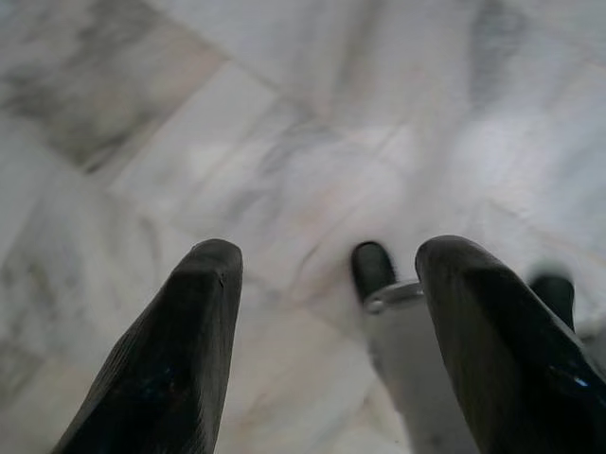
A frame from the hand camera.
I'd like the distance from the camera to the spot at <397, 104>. Its depth is about 646 mm.
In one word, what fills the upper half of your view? Floor
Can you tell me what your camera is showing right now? Two black gripper fingers reach in from the bottom over a pale, grey-veined marble floor, with a blurry grey object with a dark rounded tip at the lower right.
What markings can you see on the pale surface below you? Blurry grey, marble-like veins
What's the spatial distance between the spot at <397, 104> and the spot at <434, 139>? Close to 85 mm.
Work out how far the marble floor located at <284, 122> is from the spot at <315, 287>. That's roughly 287 mm.
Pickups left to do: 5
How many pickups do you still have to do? I still have 5 pickups to do.
